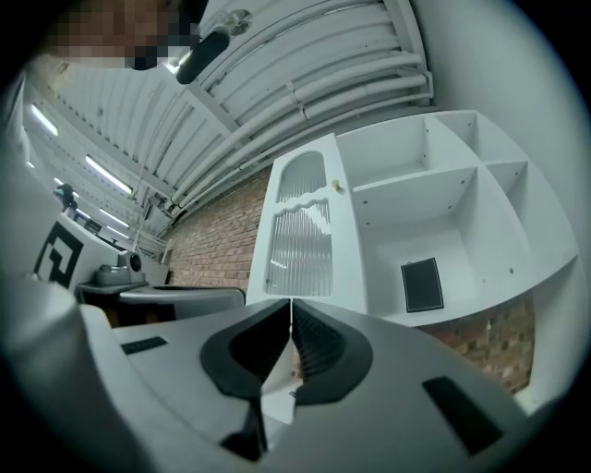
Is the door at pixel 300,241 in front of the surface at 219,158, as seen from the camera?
yes
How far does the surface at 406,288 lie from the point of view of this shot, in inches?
10.5 inches
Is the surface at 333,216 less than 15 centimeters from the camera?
no
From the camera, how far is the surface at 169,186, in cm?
204.6 centimeters
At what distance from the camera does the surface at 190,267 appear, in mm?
1292 millimeters
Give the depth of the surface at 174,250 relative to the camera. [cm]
190.5 centimeters
